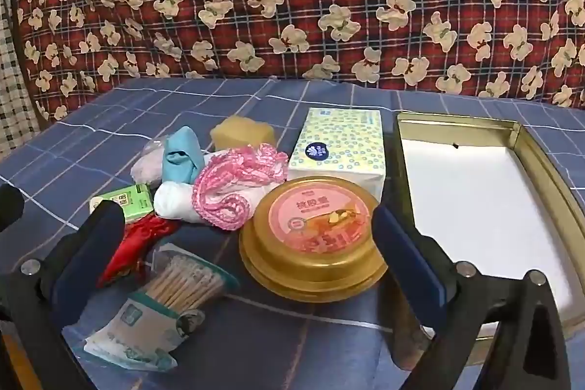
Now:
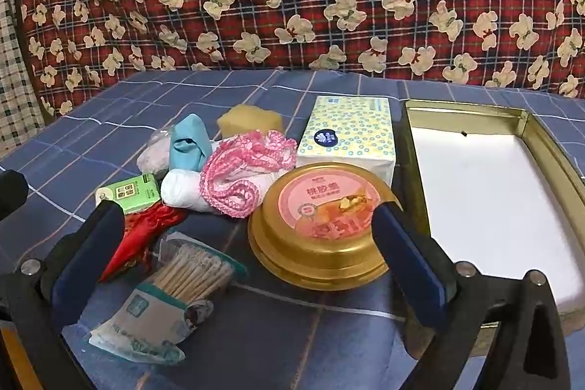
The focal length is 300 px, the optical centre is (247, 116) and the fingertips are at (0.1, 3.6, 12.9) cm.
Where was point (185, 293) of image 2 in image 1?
[178, 303]
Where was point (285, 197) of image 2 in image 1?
[275, 210]
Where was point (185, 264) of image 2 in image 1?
[177, 275]
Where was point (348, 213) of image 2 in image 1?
[337, 227]
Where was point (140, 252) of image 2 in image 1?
[133, 262]
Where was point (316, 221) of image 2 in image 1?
[305, 234]
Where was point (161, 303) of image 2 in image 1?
[154, 313]
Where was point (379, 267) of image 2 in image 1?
[366, 280]
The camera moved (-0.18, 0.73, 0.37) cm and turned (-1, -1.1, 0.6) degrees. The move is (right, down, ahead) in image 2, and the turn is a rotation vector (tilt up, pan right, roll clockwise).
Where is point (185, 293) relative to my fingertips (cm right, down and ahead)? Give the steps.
Same point in image 1: (178, 303)
Lens distortion: too large to triangulate
Estimated depth ~ 16.5 cm
Right of the camera ~ -3.9 cm
Down from the camera ~ 11.3 cm
From the fingertips = (right, down, depth) - fingertips = (-3.9, 11.3, 16.5) - (0.1, 3.6, 12.9) = (-4.0, 7.7, 3.6) cm
Between the fingers? no
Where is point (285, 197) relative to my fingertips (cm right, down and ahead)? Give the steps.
Same point in image 1: (275, 210)
Lens distortion: small
Without the rotation = (275, 210) rotated by (1, 1.1, -0.6) degrees = (282, 204)
Shift in y = 204 - 197 = 7 px, too small to triangulate
Estimated depth ~ 21.4 cm
Right of the camera ~ 2.8 cm
Down from the camera ~ 5.9 cm
From the fingertips = (right, down, depth) - fingertips = (2.8, 5.9, 21.4) - (0.1, 3.6, 12.9) = (2.7, 2.3, 8.5) cm
Between the fingers? no
